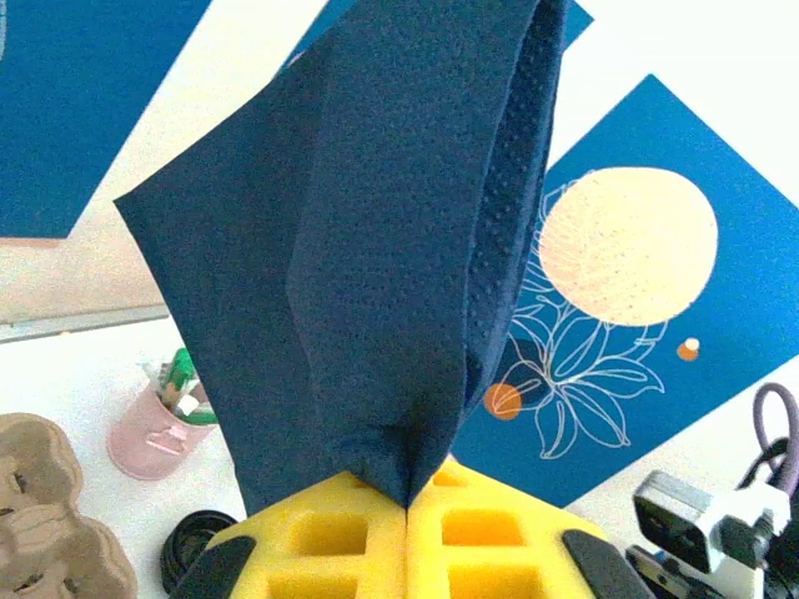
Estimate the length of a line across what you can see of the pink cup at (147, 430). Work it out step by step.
Physical size ≈ 8.2 cm
Endpoints: (126, 413), (183, 460)
Size in pixels = sqrt((183 - 126)^2 + (460 - 413)^2) = 74 px
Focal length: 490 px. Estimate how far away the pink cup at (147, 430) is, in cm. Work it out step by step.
Distance from the camera = focal length * physical size / size in pixels = 490 * 8.2 / 74 = 54.3 cm
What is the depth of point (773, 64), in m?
0.63
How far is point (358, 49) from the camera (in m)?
0.08
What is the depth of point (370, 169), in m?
0.08
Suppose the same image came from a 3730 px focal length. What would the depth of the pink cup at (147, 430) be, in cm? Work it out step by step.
Distance from the camera = focal length * physical size / size in pixels = 3730 * 8.2 / 74 = 413.3 cm
